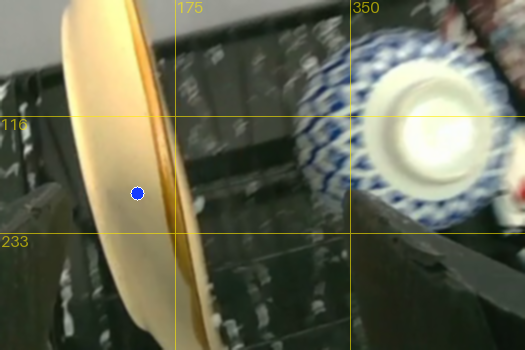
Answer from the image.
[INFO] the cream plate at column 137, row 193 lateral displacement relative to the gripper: Left 20mm.
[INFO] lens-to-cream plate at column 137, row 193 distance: 159mm.
